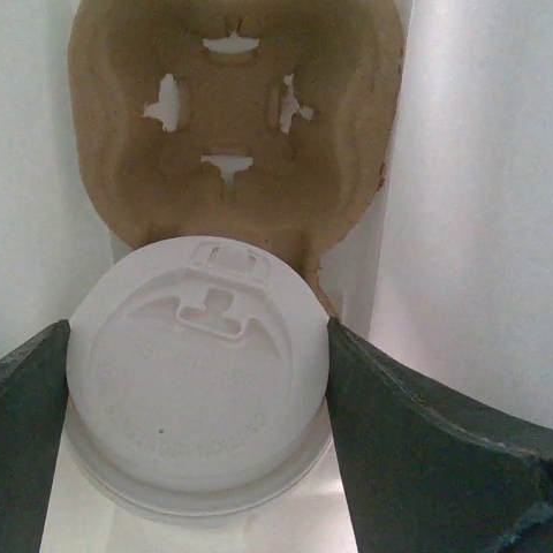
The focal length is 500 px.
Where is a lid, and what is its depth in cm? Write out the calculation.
Pixel: (197, 354)
Opposite edges: (197, 236), (197, 516)
Apparent size = 516 - 236 = 280 px
Actual size ~ 7.9 cm
Distance from the camera = focal length * actual size / apparent size = 500 * 7.9 / 280 = 14.1 cm
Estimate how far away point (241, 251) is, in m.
0.15
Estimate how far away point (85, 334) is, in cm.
14.6
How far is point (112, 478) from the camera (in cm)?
14.2
